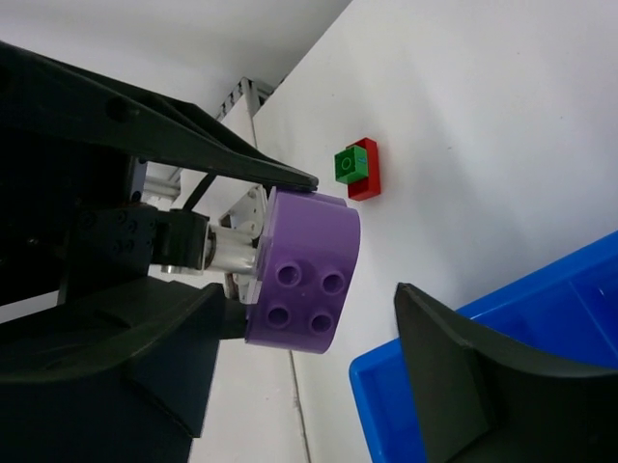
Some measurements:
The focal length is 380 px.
Camera view: the blue tray located at [561, 309] left or right of the gripper?
[A] left [B] right
-> B
How far forward, along the gripper's axis, is the blue tray located at [561, 309] from the tips of the jaws?
[A] 38 mm [B] 54 mm
-> B
tool tip to the purple oval brick located at [310, 241], distance please
[A] 24 mm [B] 46 mm
-> A
